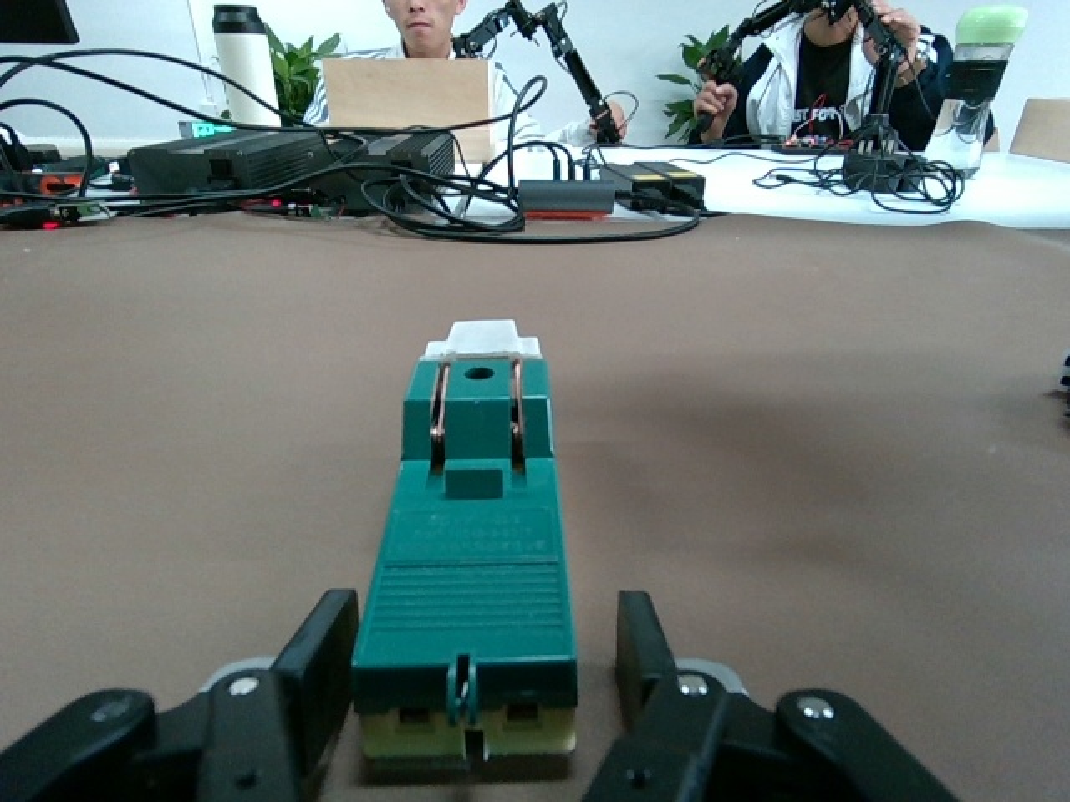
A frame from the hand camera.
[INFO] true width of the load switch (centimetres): 4.3
